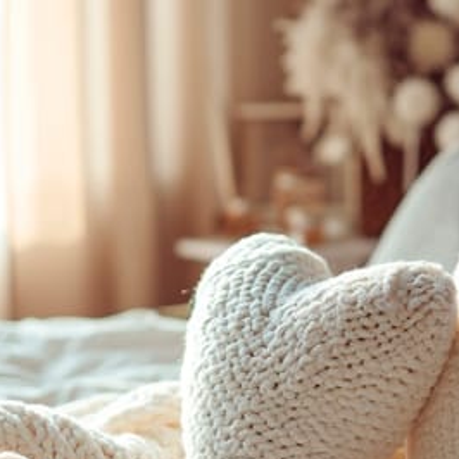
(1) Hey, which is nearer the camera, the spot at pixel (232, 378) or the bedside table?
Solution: the spot at pixel (232, 378)
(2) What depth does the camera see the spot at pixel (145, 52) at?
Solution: Roughly 3.87 m.
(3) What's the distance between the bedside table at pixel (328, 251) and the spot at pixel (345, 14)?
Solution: Just about 0.48 m.
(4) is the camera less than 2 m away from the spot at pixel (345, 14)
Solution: no
